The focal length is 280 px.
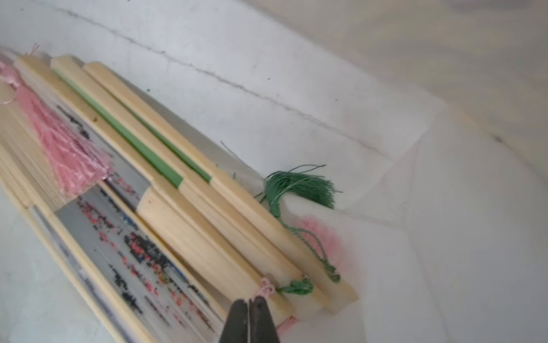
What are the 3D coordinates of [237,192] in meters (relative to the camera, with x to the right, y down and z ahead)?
(-0.022, 0.011, 0.168)

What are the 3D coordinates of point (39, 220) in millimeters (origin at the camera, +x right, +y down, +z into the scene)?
(-130, 25, 149)

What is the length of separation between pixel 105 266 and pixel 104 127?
73 mm

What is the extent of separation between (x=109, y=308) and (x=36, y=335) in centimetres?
3.6

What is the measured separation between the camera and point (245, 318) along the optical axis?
8.5cm

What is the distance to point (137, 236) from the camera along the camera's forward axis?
163 millimetres

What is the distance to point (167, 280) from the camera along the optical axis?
0.164 meters

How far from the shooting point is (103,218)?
0.159m

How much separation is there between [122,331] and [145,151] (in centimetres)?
9.2

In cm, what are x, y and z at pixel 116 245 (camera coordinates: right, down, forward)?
(-9.0, 3.9, 15.8)

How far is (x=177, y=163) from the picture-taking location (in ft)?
0.537

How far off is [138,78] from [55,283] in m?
0.122

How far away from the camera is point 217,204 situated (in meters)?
0.165

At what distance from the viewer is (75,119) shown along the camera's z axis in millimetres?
156

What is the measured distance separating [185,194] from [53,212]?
0.237ft

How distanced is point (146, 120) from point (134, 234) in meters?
0.063

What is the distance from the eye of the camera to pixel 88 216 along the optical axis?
156 mm

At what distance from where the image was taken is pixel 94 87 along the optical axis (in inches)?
6.16
